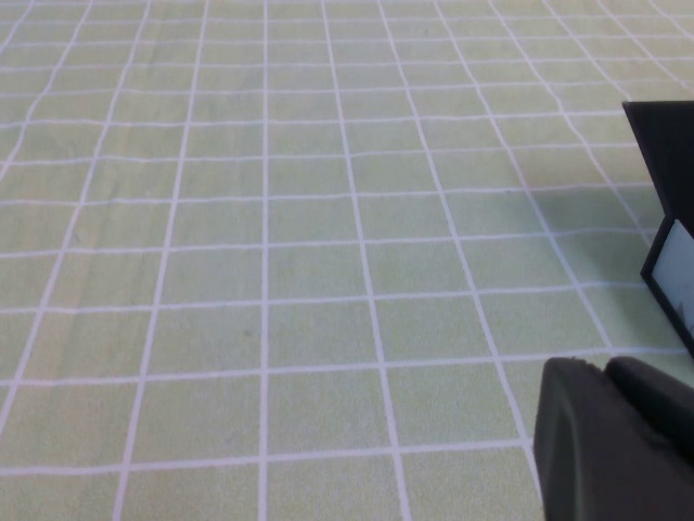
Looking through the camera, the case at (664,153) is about 29 cm away.
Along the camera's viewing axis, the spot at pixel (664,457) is 8 cm out.
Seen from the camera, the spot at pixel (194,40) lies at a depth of 49 cm.
